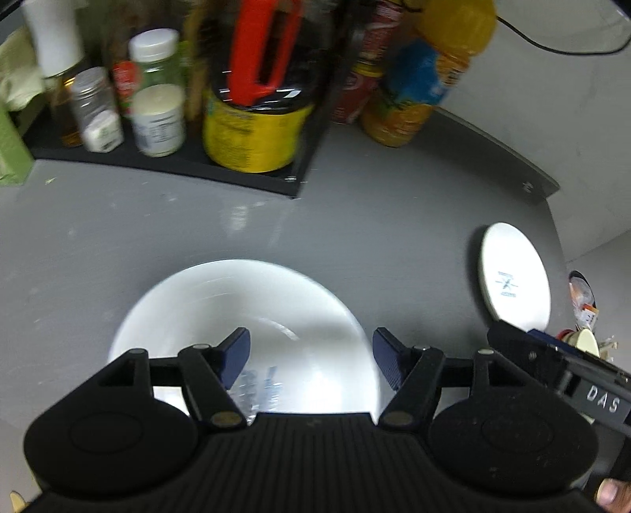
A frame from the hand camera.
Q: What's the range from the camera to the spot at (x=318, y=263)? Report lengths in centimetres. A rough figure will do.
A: 28 centimetres
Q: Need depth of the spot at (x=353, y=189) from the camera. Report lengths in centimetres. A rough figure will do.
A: 33 centimetres
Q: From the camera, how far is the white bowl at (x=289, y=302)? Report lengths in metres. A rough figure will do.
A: 0.23 metres
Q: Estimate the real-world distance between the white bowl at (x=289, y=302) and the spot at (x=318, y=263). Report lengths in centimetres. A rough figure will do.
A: 6 centimetres
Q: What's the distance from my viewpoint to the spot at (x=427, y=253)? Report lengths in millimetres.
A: 325 millimetres
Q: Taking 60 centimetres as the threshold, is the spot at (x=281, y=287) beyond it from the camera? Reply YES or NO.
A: NO
